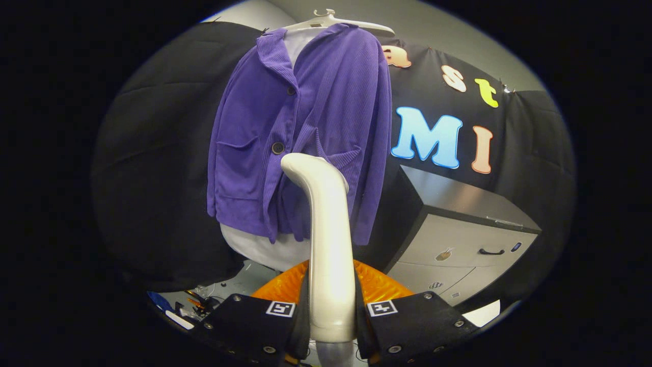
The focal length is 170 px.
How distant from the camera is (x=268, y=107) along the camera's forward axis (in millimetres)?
256

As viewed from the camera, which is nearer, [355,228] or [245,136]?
[245,136]

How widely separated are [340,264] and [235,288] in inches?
57.83

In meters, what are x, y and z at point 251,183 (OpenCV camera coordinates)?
(-0.159, -0.015, 0.306)

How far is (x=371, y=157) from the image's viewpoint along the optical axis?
0.286 meters

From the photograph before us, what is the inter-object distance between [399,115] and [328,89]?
1.988 ft

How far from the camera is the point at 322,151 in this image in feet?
0.827

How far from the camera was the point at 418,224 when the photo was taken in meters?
0.263

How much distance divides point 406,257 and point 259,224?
1.087 feet

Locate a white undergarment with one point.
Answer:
[265, 250]

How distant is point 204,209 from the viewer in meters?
0.734

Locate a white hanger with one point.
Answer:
[331, 20]

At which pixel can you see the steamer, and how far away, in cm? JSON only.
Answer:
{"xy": [328, 239], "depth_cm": 11.8}

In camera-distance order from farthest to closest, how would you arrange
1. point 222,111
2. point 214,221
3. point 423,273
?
1. point 214,221
2. point 423,273
3. point 222,111

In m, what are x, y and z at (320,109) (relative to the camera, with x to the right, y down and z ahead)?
(-0.018, -0.148, 0.240)

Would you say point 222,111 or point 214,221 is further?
point 214,221

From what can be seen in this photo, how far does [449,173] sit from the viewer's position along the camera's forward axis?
68.7 cm

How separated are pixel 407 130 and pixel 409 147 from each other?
93 mm

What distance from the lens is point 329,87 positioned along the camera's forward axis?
9.01 inches

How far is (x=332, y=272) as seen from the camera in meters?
0.100
